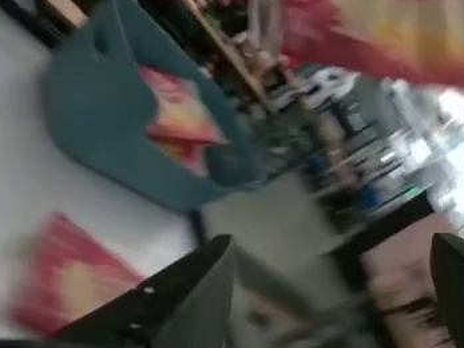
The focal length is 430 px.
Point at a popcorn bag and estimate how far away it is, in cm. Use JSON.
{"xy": [375, 18], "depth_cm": 22.6}
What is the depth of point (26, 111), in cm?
40.8
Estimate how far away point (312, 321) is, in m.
2.904
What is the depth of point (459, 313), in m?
0.091
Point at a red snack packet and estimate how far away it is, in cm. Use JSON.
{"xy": [80, 276], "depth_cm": 33.5}
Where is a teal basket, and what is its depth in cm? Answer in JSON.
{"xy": [102, 102], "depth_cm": 40.5}
